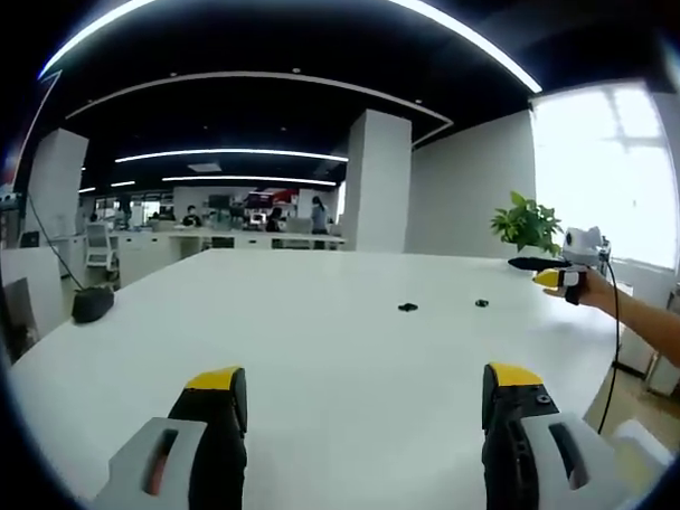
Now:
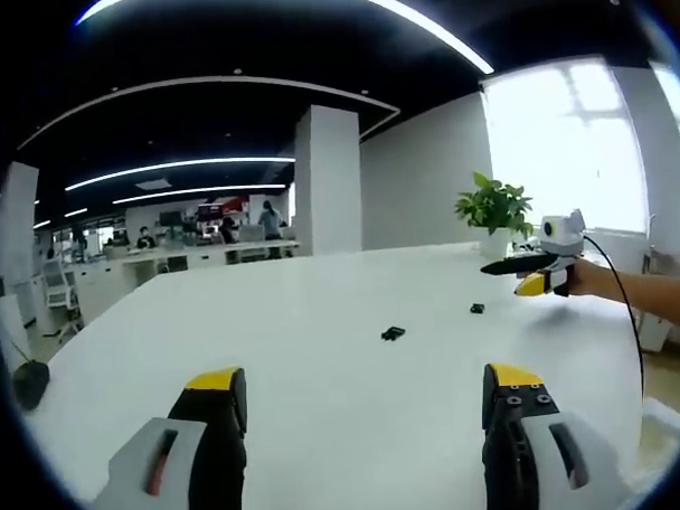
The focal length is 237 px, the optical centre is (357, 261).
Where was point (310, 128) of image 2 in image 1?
[364, 131]
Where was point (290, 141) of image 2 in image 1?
[343, 141]
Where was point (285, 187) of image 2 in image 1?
[336, 185]
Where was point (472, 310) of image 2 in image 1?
[477, 303]
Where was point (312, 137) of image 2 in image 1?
[366, 139]
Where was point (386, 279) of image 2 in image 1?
[416, 275]
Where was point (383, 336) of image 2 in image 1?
[401, 308]
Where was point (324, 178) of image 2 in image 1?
[374, 181]
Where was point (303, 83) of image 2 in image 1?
[359, 87]
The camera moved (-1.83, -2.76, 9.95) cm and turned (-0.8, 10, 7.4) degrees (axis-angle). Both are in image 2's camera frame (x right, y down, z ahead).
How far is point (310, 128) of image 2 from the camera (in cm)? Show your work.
In image 1: (364, 131)
Lens distortion: too large to triangulate
Estimated depth ≈ 277.3 cm
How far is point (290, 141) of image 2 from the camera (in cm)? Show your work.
In image 1: (343, 141)
Lens distortion: too large to triangulate
Estimated depth ≈ 401.9 cm
